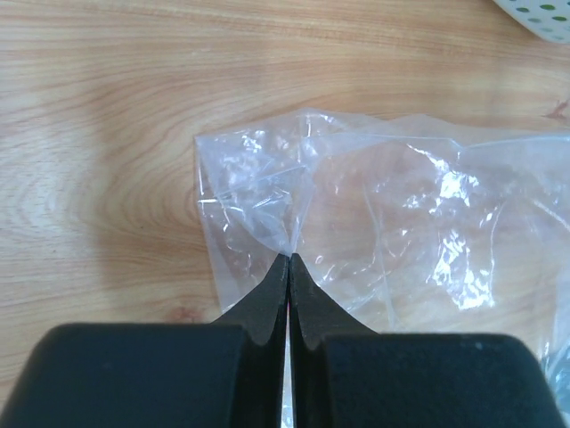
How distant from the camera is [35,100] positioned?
106 millimetres

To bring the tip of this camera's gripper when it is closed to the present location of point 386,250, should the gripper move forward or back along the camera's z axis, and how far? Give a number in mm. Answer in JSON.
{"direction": "forward", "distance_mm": 40}

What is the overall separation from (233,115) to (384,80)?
75mm

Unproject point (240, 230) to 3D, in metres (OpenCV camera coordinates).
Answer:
(-0.021, 0.006, 0.148)

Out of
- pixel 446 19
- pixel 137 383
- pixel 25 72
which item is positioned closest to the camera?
pixel 137 383

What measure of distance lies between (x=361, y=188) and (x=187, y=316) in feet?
0.33

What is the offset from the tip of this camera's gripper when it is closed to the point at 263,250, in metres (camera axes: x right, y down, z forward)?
(-0.011, -0.005, 0.006)

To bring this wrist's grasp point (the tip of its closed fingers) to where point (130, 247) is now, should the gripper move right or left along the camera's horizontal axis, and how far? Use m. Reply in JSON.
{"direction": "left", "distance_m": 0.058}

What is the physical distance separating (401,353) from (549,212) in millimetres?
275

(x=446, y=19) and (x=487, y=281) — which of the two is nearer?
(x=446, y=19)

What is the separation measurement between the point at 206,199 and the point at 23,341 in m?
0.08

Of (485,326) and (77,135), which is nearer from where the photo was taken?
(77,135)

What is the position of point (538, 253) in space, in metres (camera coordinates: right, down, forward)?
(0.182, 0.027, 0.253)

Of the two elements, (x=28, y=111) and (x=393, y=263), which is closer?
(x=28, y=111)

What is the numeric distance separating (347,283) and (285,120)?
9.0 cm

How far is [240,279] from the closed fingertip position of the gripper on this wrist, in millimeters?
22

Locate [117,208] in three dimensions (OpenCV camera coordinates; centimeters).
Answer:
(-6.2, -0.3, 12.3)

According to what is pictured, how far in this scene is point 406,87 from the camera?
0.550 ft

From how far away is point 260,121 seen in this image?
0.457 feet

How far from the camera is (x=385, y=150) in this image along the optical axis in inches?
6.74

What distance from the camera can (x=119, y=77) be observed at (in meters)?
0.12

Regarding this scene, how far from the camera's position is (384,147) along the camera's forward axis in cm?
17.1

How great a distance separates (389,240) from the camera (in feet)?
0.62

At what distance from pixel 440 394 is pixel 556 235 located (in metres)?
0.29

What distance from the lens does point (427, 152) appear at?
0.18 metres

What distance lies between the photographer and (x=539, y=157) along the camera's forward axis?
226 mm

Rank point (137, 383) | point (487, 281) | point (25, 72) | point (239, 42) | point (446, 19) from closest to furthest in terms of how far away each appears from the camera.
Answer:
point (137, 383) → point (25, 72) → point (239, 42) → point (446, 19) → point (487, 281)
